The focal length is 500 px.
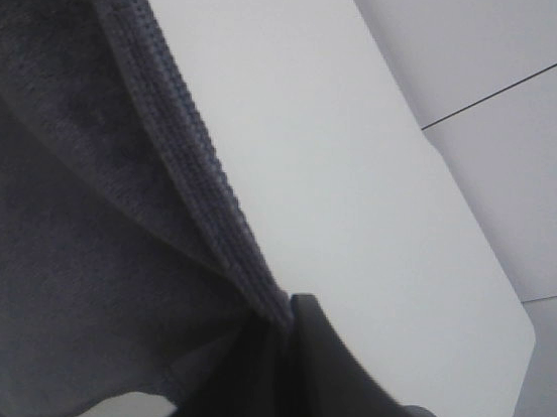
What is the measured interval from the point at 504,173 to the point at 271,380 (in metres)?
0.664

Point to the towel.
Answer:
(81,231)

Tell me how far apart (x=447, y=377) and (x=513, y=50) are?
387mm

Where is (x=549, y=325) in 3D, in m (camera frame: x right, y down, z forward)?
(0.392, 0.170, 0.737)

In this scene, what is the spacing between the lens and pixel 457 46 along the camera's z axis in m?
0.627

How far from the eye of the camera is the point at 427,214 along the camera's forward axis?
66.3 cm

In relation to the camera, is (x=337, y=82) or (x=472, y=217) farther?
(x=472, y=217)

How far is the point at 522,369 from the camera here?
69.8 centimetres

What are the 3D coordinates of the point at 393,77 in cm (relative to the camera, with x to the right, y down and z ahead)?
(16.0, -18.4, 70.5)

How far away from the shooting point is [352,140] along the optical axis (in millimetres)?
604

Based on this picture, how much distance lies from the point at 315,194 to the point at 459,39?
283 mm

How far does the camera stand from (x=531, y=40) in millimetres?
578

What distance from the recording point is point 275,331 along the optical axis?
99mm

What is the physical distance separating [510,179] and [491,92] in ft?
0.399

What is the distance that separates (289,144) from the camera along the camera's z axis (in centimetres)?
52.5

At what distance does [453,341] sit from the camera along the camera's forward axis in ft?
1.994
